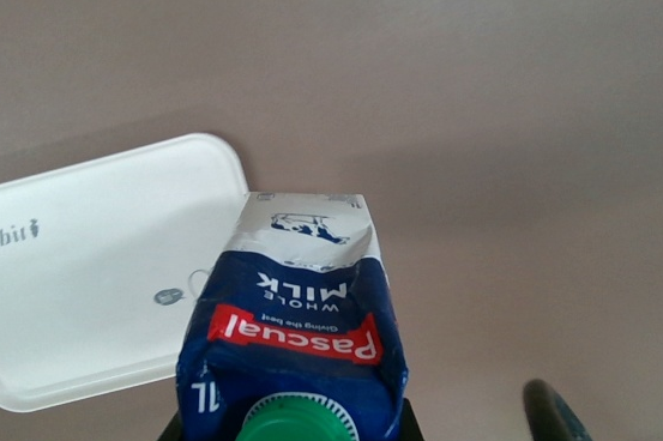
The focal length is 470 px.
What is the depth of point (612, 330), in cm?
49.5
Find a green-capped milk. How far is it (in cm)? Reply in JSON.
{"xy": [293, 342], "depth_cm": 13.9}
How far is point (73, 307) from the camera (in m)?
0.435
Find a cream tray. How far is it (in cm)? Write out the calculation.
Location: (72, 271)
Edges: (70, 166), (128, 388)
Span in pixels = sqrt((128 - 70)^2 + (388 - 166)^2) = 229 px
Real span: about 22.3 cm
Distance = focal length * real span / span in pixels = 470 * 22.3 / 229 = 45.8 cm
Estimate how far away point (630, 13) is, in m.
0.387
